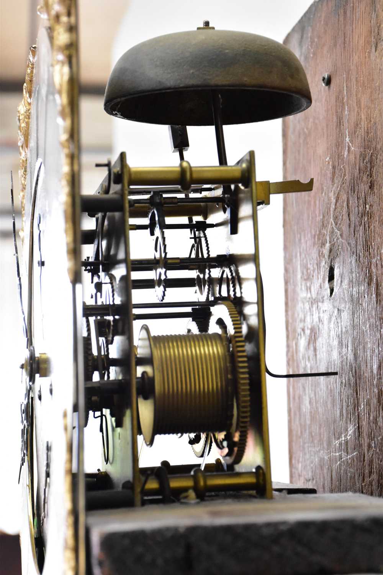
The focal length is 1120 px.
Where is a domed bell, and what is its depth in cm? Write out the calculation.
Location: (203, 72)
Opposite edges: (107, 84), (305, 76)
Size in the image = √((305 - 107)² + (84 - 76)²) = 198 px
True size ≈ 10.5 cm
Distance from the camera = focal length · true size / size in the image = 1120 · 10.5 / 198 = 59.4 cm
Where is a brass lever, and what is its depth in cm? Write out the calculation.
Location: (280, 188)
Opposite edges: (256, 193), (313, 183)
Size in the image = √((313 - 256)² + (193 - 183)²) = 58 px
True size ≈ 3.3 cm
Distance from the camera = focal length · true size / size in the image = 1120 · 3.3 / 58 = 63.7 cm
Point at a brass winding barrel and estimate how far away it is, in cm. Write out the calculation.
Location: (184, 383)
Opposite edges: (183, 335), (185, 432)
Size in the image = √((185 - 183)² + (432 - 335)²) = 97 px
True size ≈ 4.7 cm
Distance from the camera = focal length · true size / size in the image = 1120 · 4.7 / 97 = 54.3 cm
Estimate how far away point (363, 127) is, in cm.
66.0
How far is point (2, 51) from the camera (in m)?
0.934
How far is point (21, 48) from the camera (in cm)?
93.3
